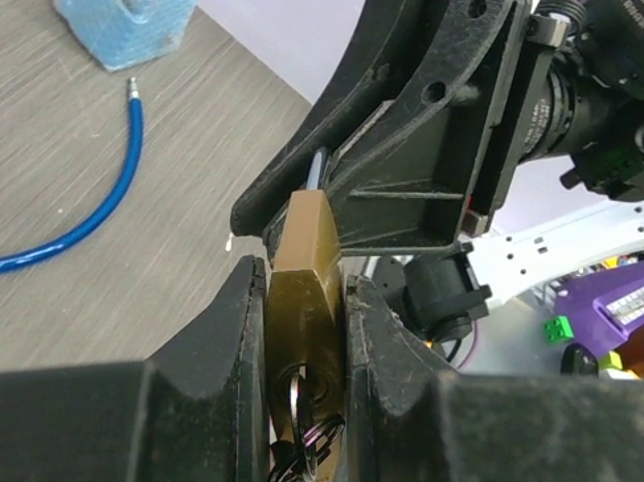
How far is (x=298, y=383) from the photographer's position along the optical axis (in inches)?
4.52

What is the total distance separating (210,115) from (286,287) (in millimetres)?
581

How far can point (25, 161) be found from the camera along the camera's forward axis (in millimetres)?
498

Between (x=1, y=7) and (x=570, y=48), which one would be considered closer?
(x=570, y=48)

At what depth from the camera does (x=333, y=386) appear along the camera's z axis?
0.117m

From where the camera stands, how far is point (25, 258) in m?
0.452

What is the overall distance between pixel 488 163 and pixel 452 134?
0.022 metres

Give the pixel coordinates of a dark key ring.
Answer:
(299,460)

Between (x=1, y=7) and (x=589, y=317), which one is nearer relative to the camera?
(x=1, y=7)

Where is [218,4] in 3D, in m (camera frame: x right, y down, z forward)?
(-0.139, -0.321, 0.759)

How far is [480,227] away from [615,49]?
102mm

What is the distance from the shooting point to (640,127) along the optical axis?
29.1 centimetres

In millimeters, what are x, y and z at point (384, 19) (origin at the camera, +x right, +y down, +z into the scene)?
(24, -86, 217)

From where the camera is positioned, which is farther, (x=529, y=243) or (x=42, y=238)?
(x=529, y=243)

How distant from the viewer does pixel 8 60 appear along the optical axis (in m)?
0.534

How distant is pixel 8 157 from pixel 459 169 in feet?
1.392

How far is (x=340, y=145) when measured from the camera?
0.708 feet

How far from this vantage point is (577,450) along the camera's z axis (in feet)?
0.111
